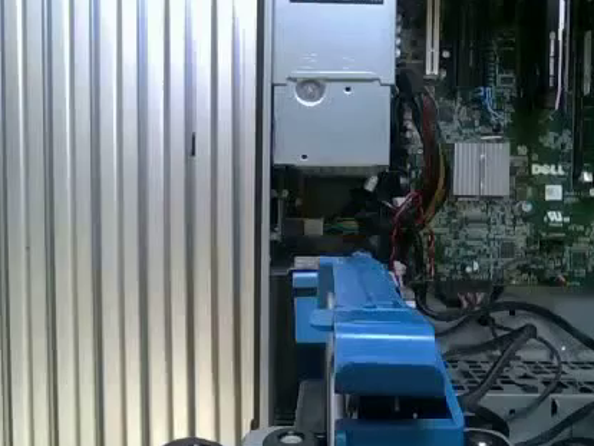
What's the distance to pixel [472, 43] from the camera position? I need it in cm.
Answer:
Depth: 44.1 centimetres.
Is pixel [25, 276] nearer the camera than the blue carrier @ [385, 412], or is it the reverse?
Answer:
The blue carrier @ [385, 412], I think.
Tell me the distance between the camera and pixel [85, 169]. I need it in cm.
Answer:
I'd estimate 46.5 centimetres.
how far away is the blue carrier @ [385, 412] from pixel [25, 276]
I need it in cm.
Answer:
I get 43.7 centimetres.
